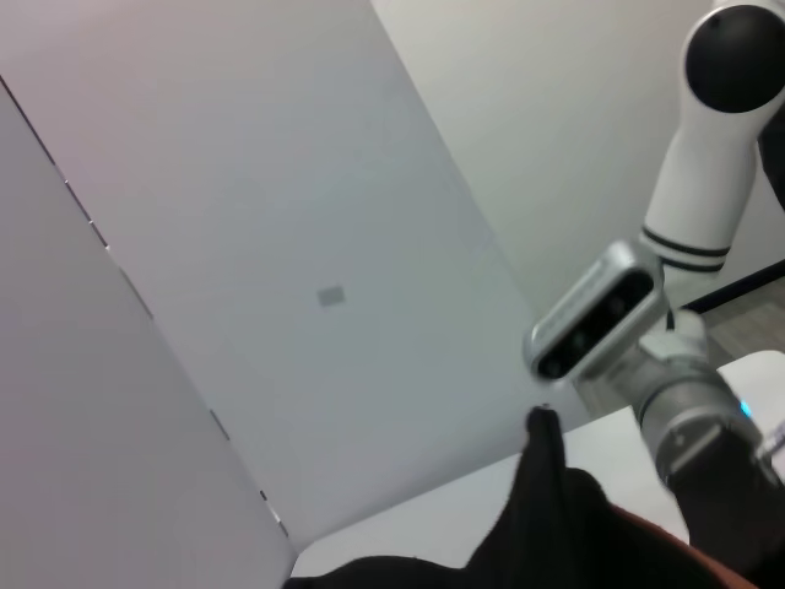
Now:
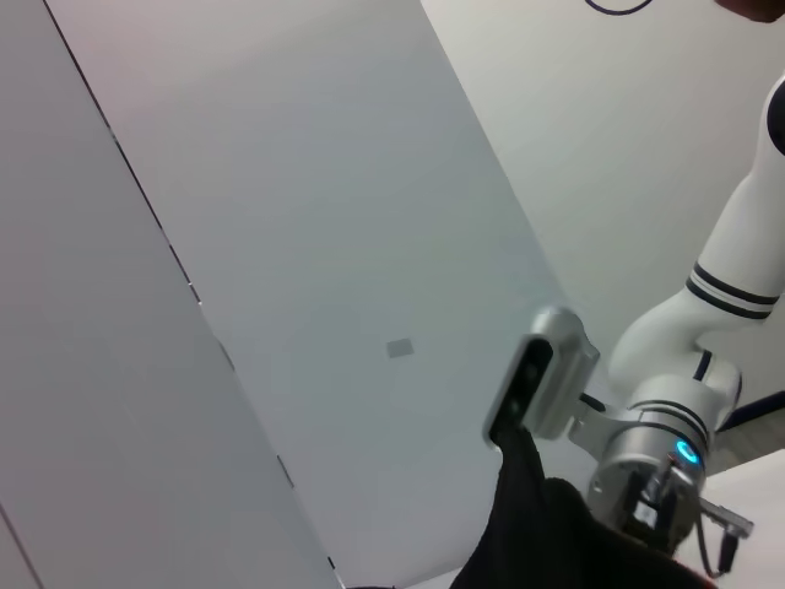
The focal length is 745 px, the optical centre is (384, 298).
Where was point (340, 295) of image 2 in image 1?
[265, 244]
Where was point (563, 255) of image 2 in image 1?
[483, 184]
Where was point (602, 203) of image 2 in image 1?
[519, 129]
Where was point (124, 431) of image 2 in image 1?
[45, 404]
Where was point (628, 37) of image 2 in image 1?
out of view
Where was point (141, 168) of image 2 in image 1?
[38, 115]
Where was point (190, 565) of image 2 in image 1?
[129, 534]
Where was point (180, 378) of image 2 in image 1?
[101, 341]
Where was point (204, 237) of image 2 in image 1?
[114, 188]
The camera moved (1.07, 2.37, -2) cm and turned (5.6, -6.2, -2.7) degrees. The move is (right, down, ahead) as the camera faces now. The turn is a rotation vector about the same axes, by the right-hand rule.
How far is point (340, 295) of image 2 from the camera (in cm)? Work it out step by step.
Same point in image 1: (265, 244)
Lens distortion: small
Without the rotation = (265, 244) rotated by (-5.6, 6.2, 2.7) degrees = (348, 314)
Shift in y = 314 - 295 = 19 px
Pixels from centre = 314 - 298 = 16 px
Depth = (focal length · move down - pixels from centre · move ahead) / shift = (745 · 2.37 - 16 · (-2)) / 19 = (1765.65 - (-32)) / 19 = 1797.65 / 19 = 94.6 cm
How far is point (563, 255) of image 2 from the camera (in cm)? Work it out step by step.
Same point in image 1: (483, 184)
Lens distortion: small
Without the rotation = (483, 184) rotated by (-5.6, 6.2, 2.7) degrees = (569, 263)
Shift in y = 263 - 255 = 8 px, too small to triangulate
Estimated depth ≈ 219.9 cm
